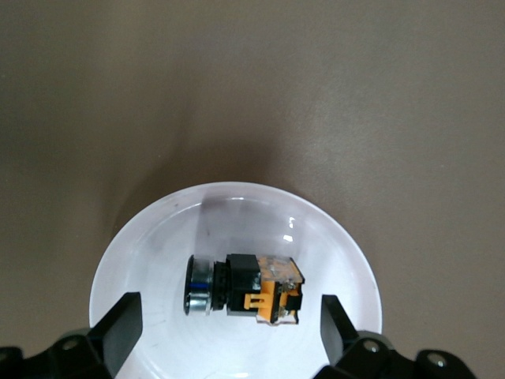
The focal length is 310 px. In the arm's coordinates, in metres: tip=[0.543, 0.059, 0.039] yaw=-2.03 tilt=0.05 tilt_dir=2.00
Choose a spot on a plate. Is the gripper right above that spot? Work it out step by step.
Plate: at (216, 220)
Where the gripper would land: (235, 298)
Gap right in the image ~ -0.013 m
Gap up in the image ~ 0.036 m
Image right, in the arm's axes = (cos(yaw), sin(yaw)) = (cos(-2.03), sin(-2.03)) = (-0.443, -0.896)
Image up, in the arm's axes = (-sin(yaw), cos(yaw)) = (0.896, -0.443)
Move = gap right * image right + gap up * image up = -0.013 * (-0.443, -0.896) + 0.036 * (0.896, -0.443) = (0.038, -0.004) m
New position = tip + move = (0.543, 0.059) + (0.038, -0.004) = (0.581, 0.055) m
Length of the move = sqrt(0.038**2 + (-0.004)**2) = 0.038 m
Lined up (within 0.02 m)? 0.038 >= 0.02, so no
